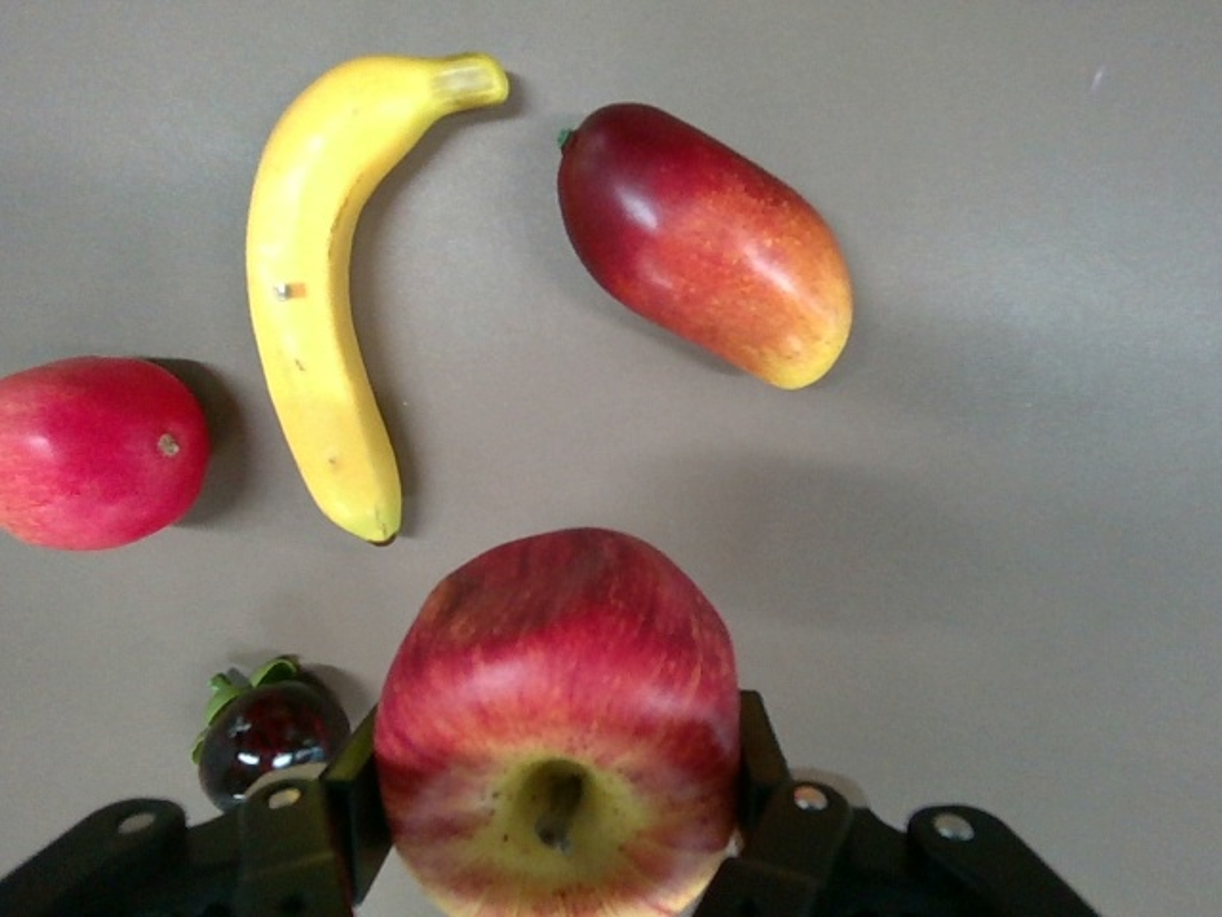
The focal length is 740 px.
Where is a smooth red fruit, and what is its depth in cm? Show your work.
Position in the image: (96, 453)
Endpoints: (105, 358), (105, 549)
Span in pixels = 549 - 358 = 191 px
True span ≈ 7.2 cm
Depth = focal length · true span / span in pixels = 740 · 7.2 / 191 = 27.9 cm
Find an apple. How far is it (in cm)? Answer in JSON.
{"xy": [554, 709], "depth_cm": 11.5}
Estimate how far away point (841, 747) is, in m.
0.347
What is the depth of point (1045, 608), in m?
0.325
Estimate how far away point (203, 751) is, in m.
0.310
